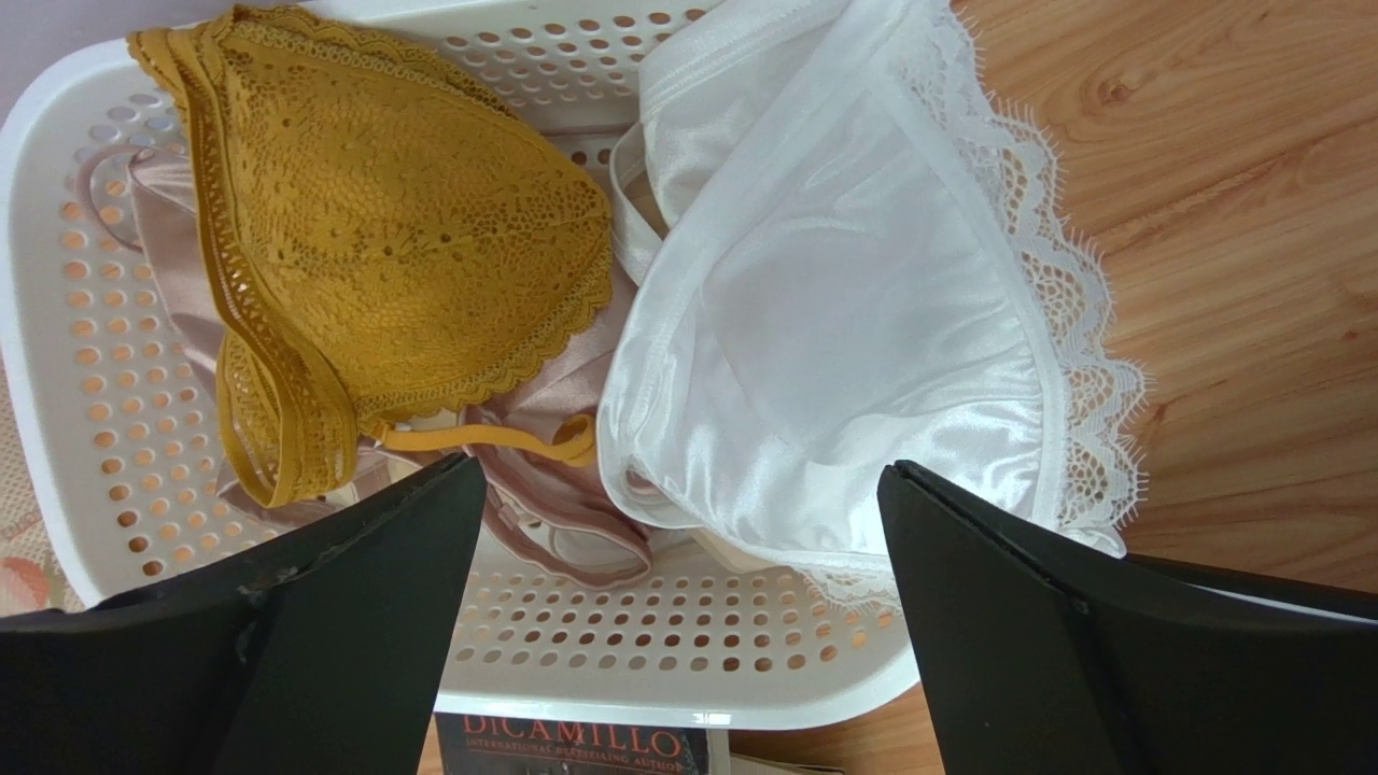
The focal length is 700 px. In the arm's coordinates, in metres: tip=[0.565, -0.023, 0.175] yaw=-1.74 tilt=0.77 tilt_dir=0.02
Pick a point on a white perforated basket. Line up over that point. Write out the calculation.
White perforated basket: pixel (66, 243)
Where the gripper would land: (721, 410)
Error right in the image ≈ -0.253 m
Error up in the image ≈ 0.059 m
Image right, in the arm's axes = (cos(yaw), sin(yaw)) = (cos(-1.74), sin(-1.74)) = (-0.168, -0.986)
Image up, in the arm's axes = (-sin(yaw), cos(yaw)) = (0.986, -0.168)
Move = error right · image right + error up · image up = -0.253 · (-0.168, -0.986) + 0.059 · (0.986, -0.168) = (0.101, 0.240) m
New position = tip + move = (0.565, -0.023) + (0.101, 0.240) = (0.666, 0.217) m
Distance to move = √(0.101² + 0.240²) = 0.260 m
Lined up to begin with (within 0.02 m)? 0.260 ≥ 0.02, so no
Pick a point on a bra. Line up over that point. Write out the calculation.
Bra: pixel (825, 308)
Where the gripper would land: (721, 410)
Error right in the image ≈ 0.032 m
Error up in the image ≈ 0.032 m
Image right, in the arm's axes = (cos(yaw), sin(yaw)) = (cos(-1.74), sin(-1.74)) = (-0.168, -0.986)
Image up, in the arm's axes = (-sin(yaw), cos(yaw)) = (0.986, -0.168)
Move = error right · image right + error up · image up = 0.032 · (-0.168, -0.986) + 0.032 · (0.986, -0.168) = (0.026, -0.037) m
New position = tip + move = (0.565, -0.023) + (0.026, -0.037) = (0.591, -0.060) m
Distance to move = √(0.026² + (-0.037)²) = 0.045 m
Lined up to begin with (within 0.02 m)? 0.045 ≥ 0.02, so no
